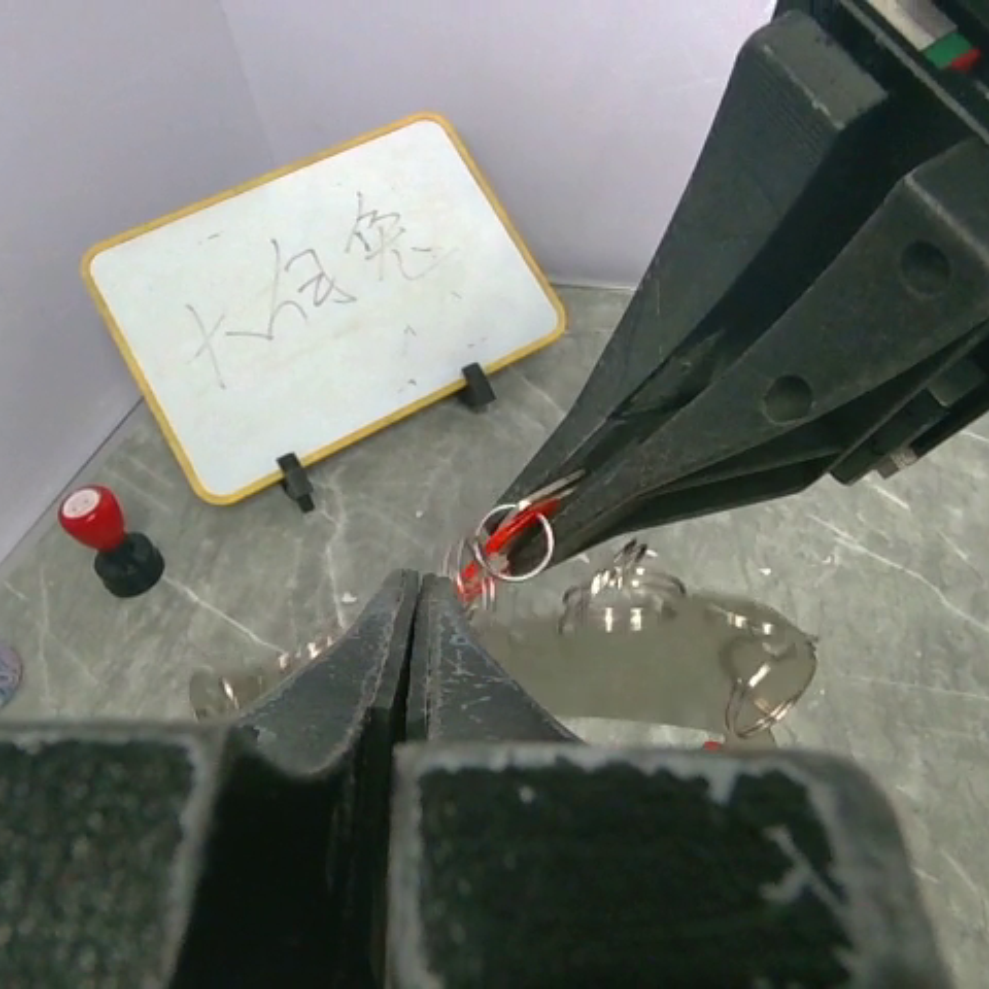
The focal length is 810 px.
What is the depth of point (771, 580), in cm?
46.5
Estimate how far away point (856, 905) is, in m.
0.031
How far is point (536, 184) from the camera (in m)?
0.693
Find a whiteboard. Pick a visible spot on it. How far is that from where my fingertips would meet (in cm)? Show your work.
Where the fingertips would meet: pixel (462, 602), depth: about 14.9 cm
Whiteboard: pixel (314, 303), depth: about 58.4 cm
Ahead = object depth - fingertip depth = 58.4 - 14.9 = 43.5 cm
Right of the fingertips: about -10.3 cm
Down from the fingertips: about -16.1 cm
Total distance = sqrt(ahead^2 + right^2 + down^2) = sqrt(43.5^2 + (-10.3)^2 + (-16.1)^2) = 47.5 cm
